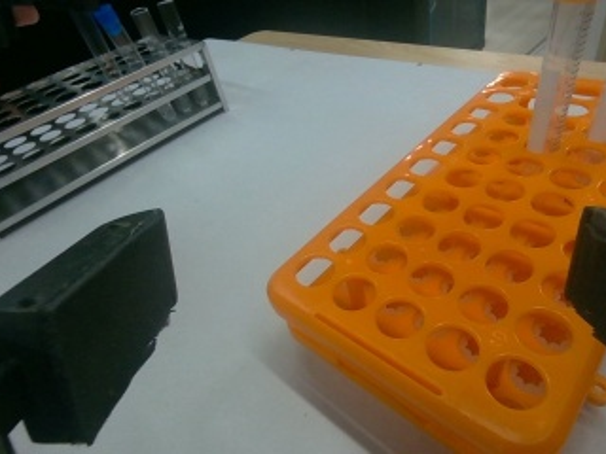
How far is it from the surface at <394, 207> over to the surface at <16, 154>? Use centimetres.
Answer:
About 32.4 centimetres apart.
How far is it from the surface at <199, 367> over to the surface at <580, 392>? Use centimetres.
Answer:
About 17.0 centimetres apart.
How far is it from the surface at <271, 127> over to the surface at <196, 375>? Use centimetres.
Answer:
About 25.4 centimetres apart.
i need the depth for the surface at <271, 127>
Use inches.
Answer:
15.7 inches or so.
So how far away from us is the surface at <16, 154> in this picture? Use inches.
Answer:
It's 14.1 inches away.
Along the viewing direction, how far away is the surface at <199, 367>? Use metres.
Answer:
It's 0.217 metres away.
